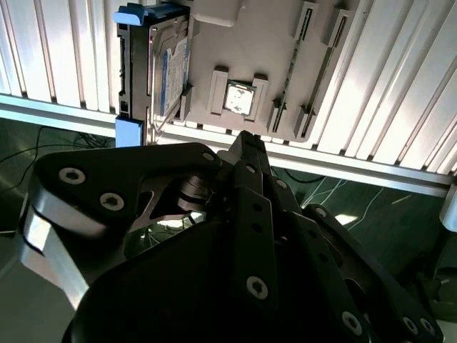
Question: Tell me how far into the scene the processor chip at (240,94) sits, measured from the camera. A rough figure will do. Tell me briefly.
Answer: From where the picture was taken, the processor chip at (240,94) is about 13 inches away.

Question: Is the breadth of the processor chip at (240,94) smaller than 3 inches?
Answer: Yes

